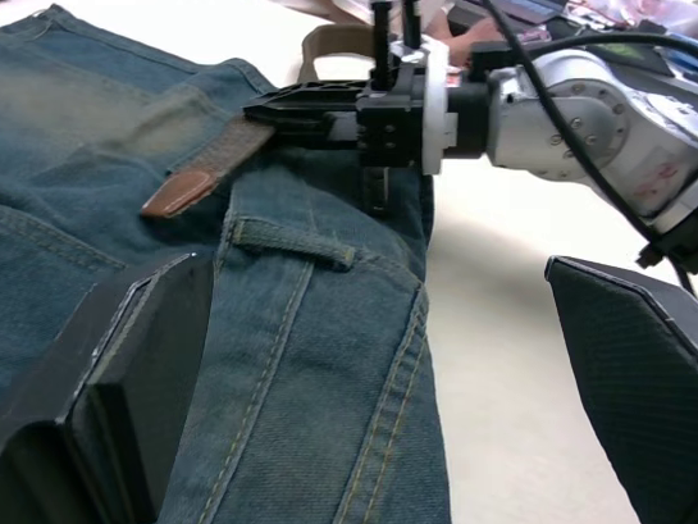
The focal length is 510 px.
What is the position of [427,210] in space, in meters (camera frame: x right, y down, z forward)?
(0.049, -0.033, 0.326)

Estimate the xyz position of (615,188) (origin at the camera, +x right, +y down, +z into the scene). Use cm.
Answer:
(14.0, -3.8, 26.7)

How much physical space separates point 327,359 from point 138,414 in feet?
0.448

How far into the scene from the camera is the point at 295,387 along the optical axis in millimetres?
187

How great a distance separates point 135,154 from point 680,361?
29.6 centimetres

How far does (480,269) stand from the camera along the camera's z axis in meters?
0.310

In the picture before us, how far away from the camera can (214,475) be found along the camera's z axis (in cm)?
15.7

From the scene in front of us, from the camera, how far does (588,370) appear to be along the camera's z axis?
8.8cm

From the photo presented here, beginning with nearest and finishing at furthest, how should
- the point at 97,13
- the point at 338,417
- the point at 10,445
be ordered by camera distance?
the point at 10,445, the point at 338,417, the point at 97,13

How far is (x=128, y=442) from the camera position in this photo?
6.2 centimetres

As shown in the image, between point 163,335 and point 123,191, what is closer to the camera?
point 163,335

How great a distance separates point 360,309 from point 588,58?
180mm

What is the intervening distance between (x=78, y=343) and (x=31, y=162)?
254 millimetres

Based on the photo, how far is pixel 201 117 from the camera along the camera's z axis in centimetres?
35.5

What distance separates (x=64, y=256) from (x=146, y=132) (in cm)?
12.7

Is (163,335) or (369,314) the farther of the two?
(369,314)

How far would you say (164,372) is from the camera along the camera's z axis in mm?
72

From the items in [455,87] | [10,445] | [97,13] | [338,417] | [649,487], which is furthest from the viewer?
[97,13]

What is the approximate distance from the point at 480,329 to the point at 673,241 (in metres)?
0.110

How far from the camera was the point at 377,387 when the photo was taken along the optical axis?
19.5 cm

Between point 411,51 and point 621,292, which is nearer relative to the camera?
point 621,292

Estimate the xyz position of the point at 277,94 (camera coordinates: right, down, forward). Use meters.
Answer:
(-0.044, -0.101, 0.306)

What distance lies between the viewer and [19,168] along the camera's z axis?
259 mm
